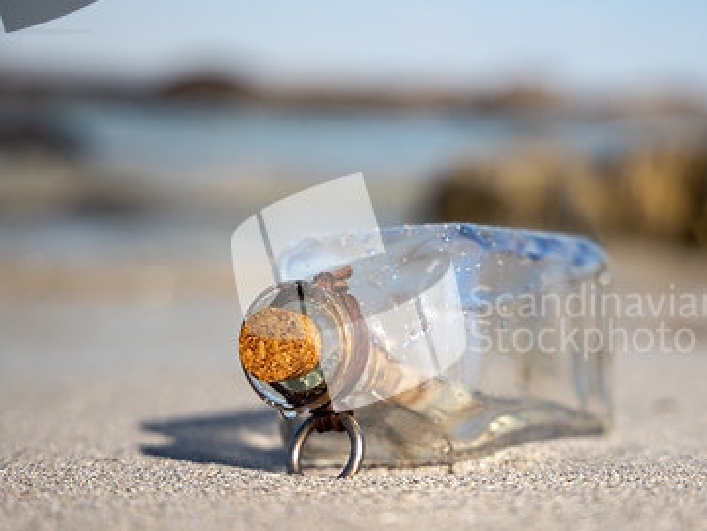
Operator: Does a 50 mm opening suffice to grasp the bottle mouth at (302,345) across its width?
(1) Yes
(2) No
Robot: 1
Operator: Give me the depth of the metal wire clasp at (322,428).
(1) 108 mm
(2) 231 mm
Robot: 2
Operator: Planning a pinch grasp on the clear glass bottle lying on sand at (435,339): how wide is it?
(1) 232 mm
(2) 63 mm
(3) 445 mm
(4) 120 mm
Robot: 2
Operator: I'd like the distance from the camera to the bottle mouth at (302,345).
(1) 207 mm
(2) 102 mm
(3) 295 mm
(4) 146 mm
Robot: 1
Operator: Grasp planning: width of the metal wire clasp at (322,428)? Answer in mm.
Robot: 19 mm.
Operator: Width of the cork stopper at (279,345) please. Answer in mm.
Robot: 19 mm.
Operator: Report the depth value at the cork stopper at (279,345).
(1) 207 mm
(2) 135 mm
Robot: 1
